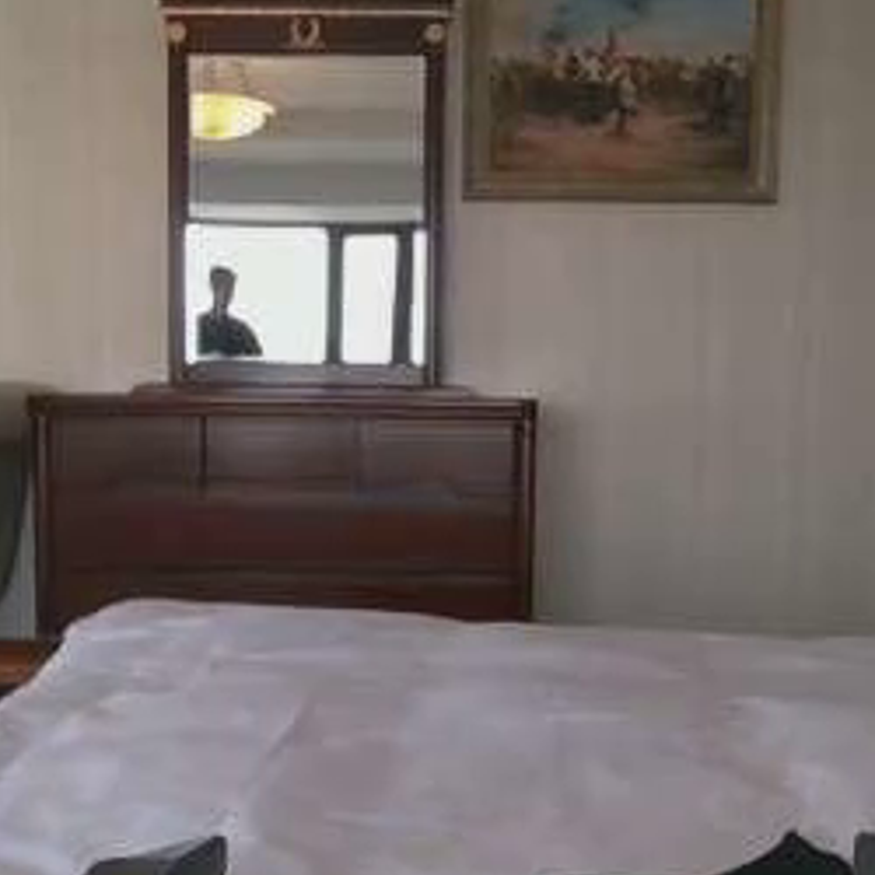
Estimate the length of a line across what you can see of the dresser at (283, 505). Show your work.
True span ≈ 112.9 cm
Edge pixels: (36, 512), (533, 498)
Span in pixels = sqrt((533 - 36)^2 + (512 - 498)^2) = 497 px
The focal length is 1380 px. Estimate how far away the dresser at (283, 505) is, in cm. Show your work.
Depth = focal length * true span / span in pixels = 1380 * 112.9 / 497 = 313.5 cm
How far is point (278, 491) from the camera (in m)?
3.12
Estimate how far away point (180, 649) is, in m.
1.42
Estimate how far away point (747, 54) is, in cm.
346.5
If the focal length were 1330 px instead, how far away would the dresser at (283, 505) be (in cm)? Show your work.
Depth = focal length * true span / span in pixels = 1330 * 112.9 / 497 = 302.1 cm
